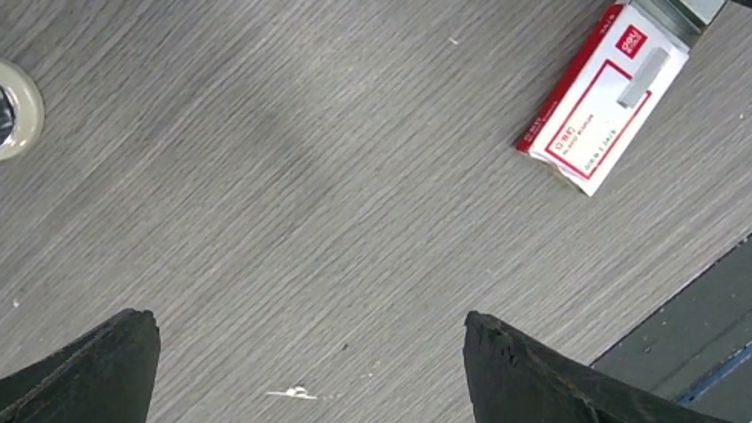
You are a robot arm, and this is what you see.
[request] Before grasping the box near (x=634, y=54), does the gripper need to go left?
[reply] nope
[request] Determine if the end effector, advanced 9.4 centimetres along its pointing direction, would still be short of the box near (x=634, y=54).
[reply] yep
